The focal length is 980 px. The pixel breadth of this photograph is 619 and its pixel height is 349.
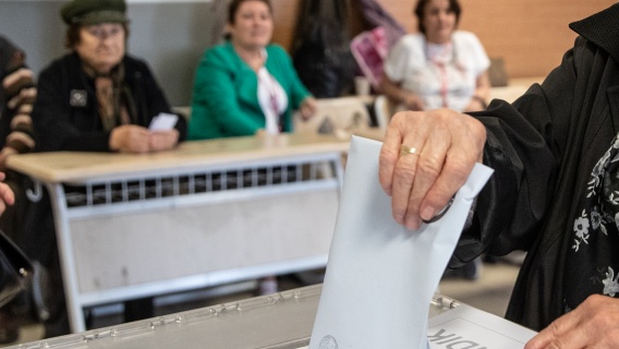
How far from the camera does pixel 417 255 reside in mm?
849

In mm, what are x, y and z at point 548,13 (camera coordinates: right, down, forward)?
(1768, -1187, 7130)

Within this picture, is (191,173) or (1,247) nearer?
(1,247)

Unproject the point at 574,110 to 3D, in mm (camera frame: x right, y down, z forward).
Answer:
(328, -79, 1195)

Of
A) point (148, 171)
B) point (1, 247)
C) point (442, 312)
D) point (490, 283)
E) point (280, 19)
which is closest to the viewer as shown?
point (442, 312)

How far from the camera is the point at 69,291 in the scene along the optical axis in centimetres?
347

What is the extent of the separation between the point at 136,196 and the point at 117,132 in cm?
28

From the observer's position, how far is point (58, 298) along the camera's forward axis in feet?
12.6

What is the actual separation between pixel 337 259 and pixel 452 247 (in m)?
0.12

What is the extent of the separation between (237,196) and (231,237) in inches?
6.1

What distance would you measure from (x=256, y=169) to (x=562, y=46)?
4.01m

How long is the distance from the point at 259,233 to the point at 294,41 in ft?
7.24

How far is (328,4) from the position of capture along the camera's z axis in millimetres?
5735

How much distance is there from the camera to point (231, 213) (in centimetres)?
377

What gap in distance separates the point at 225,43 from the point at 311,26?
78 cm

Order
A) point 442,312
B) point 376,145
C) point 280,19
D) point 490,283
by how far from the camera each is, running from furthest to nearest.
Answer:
point 280,19
point 490,283
point 442,312
point 376,145

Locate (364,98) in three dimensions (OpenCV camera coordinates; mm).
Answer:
(316, -432, 5589)

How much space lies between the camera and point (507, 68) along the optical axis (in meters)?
6.96

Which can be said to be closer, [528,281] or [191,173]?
[528,281]

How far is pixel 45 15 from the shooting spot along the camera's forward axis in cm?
526

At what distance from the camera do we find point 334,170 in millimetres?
4038

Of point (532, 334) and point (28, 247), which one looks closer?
point (532, 334)

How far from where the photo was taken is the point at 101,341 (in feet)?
3.46
